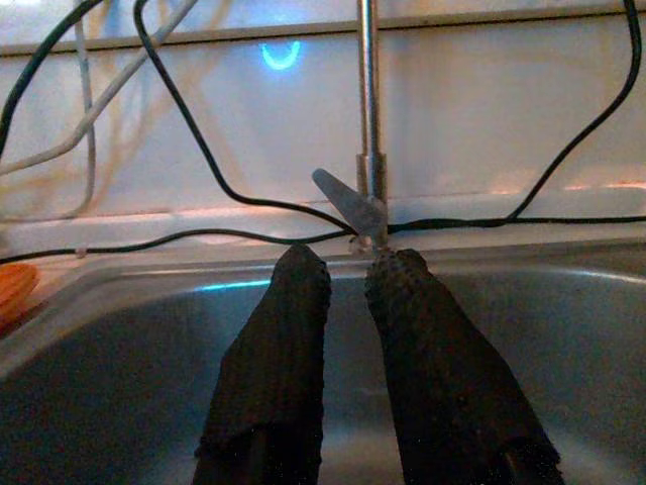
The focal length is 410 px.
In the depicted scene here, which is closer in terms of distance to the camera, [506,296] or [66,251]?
[506,296]

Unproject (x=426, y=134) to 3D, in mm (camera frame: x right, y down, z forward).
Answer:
(102, -101, 402)

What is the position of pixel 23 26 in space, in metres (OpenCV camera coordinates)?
(-0.261, -0.182, 0.350)

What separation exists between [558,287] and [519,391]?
310 mm

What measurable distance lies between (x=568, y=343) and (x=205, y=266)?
1.033 feet

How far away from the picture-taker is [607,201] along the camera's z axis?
41.3cm

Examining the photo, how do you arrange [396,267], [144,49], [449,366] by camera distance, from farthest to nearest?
[144,49]
[396,267]
[449,366]

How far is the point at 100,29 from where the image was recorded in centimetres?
34.7

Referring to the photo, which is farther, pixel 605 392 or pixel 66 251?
pixel 66 251

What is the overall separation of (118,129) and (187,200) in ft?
0.301

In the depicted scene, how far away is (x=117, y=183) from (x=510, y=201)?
403 millimetres

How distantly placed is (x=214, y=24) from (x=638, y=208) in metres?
0.449

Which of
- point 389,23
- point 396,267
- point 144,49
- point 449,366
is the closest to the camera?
point 449,366

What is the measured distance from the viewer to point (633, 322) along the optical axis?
302 millimetres

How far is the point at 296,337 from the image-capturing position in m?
0.069

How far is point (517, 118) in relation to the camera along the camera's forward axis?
0.397 meters

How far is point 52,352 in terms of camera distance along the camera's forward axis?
26.2cm

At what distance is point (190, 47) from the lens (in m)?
0.368

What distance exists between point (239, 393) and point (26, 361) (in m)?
0.257

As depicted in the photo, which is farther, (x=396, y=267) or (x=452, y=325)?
(x=396, y=267)

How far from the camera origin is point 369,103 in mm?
335

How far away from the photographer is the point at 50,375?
256 millimetres

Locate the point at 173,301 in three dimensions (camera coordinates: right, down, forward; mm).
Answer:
(-123, 53, 329)
